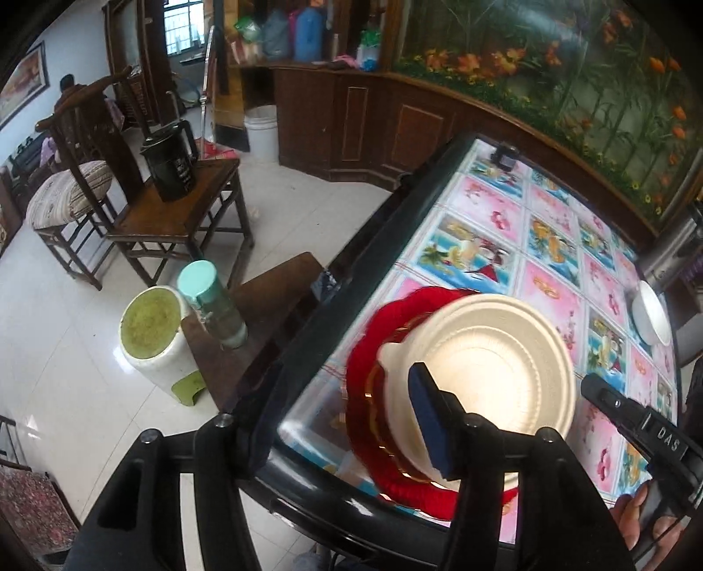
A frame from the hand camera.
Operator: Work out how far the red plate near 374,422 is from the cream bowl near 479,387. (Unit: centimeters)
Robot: 9.2 centimetres
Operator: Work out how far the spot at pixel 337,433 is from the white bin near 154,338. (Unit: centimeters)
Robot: 65.2 centimetres
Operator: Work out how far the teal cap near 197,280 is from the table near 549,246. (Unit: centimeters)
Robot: 56.7 centimetres
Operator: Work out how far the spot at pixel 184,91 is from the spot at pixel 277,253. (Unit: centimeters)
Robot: 312.5 centimetres
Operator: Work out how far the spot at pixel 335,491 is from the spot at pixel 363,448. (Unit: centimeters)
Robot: 6.2 centimetres
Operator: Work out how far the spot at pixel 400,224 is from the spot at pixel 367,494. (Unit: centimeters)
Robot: 31.2 centimetres
